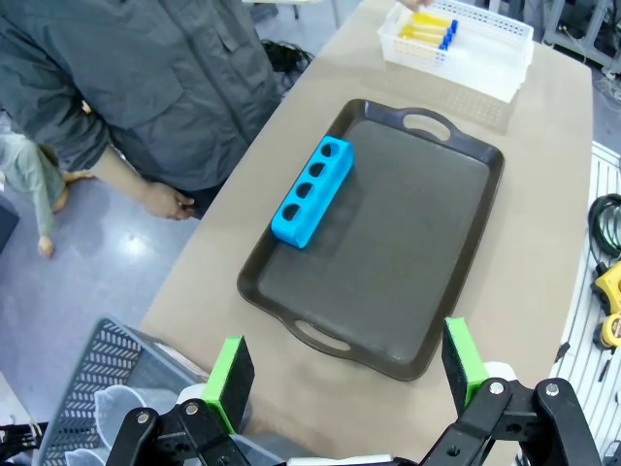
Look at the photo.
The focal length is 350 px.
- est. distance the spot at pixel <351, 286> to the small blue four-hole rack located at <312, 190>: 0.15 m
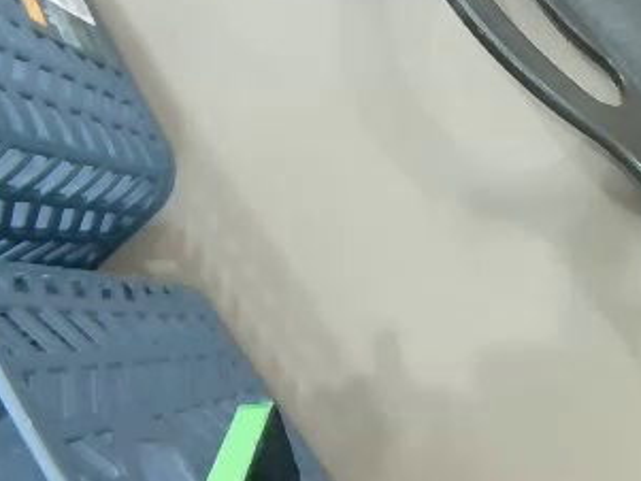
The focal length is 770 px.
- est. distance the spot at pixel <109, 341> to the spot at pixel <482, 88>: 0.14 m
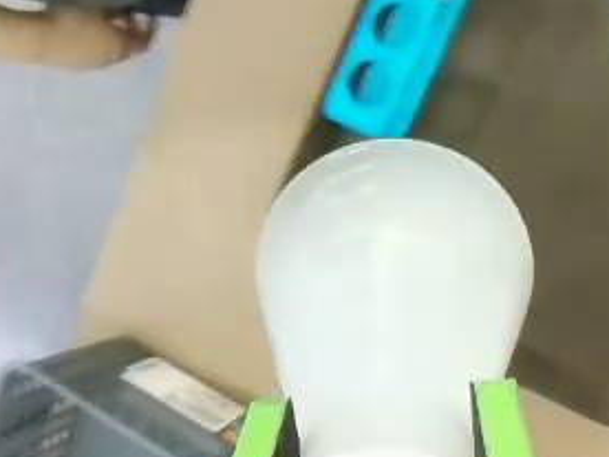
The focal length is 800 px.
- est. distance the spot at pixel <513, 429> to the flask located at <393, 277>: 0.06 m
